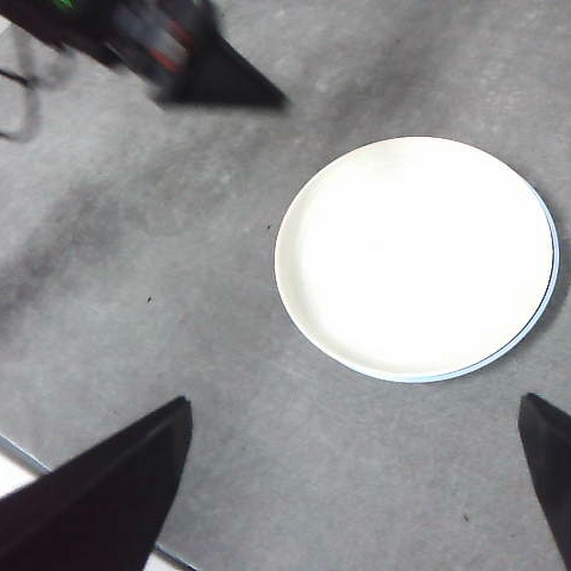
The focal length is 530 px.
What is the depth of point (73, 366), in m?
0.46
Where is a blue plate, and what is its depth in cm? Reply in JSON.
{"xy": [547, 278], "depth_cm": 37.2}
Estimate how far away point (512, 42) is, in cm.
50.9
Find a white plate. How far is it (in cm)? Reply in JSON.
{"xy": [414, 257], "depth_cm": 42.3}
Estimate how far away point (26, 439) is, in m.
0.43
